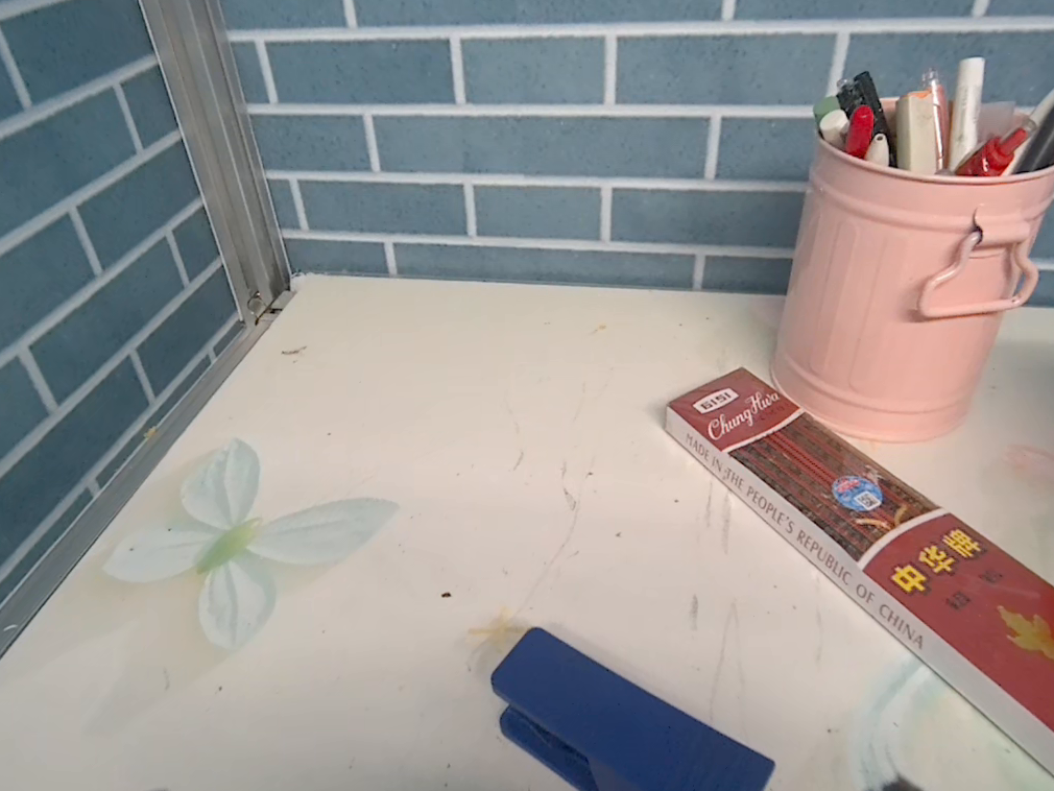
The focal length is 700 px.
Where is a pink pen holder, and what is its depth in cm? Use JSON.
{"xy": [913, 266], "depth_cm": 27.3}
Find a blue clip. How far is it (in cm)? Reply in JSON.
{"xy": [663, 770], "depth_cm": 18.8}
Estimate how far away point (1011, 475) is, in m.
0.303
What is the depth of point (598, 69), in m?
0.406
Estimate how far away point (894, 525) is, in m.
0.265
